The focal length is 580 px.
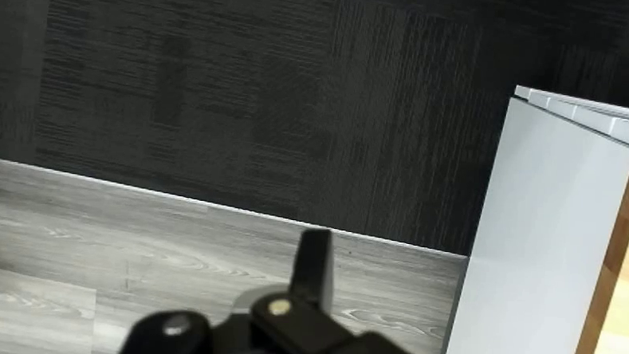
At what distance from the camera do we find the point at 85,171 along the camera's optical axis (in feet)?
4.719

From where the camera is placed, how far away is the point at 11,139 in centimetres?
145.4

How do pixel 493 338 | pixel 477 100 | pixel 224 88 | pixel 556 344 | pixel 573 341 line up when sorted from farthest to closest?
1. pixel 224 88
2. pixel 477 100
3. pixel 493 338
4. pixel 556 344
5. pixel 573 341

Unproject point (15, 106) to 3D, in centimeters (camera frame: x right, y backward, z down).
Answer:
(-67.7, -143.4, -16.1)

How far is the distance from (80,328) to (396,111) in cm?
95.9

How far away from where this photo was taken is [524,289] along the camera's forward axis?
2.373 feet

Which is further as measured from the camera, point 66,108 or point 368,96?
point 66,108

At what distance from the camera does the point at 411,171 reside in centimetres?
130.4

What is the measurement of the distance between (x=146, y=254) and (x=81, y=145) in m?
0.293

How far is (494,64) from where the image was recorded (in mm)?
1228

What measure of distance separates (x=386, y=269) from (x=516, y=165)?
47.8 cm

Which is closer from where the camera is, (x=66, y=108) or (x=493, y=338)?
(x=493, y=338)

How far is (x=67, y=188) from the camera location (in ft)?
4.785

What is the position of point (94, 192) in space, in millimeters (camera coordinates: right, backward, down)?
(-512, -1448, 38)

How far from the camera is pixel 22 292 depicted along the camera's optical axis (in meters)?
1.544

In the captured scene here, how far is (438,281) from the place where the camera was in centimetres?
135.0

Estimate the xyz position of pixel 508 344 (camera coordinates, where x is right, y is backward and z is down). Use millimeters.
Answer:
(255, -744, 221)

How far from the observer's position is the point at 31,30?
1.385 m

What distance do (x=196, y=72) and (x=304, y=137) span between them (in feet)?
0.902

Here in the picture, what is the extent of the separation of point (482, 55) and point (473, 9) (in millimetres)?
97

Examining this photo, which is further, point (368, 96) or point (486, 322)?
point (368, 96)

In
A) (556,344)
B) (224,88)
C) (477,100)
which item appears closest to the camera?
(556,344)

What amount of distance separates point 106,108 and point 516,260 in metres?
0.993
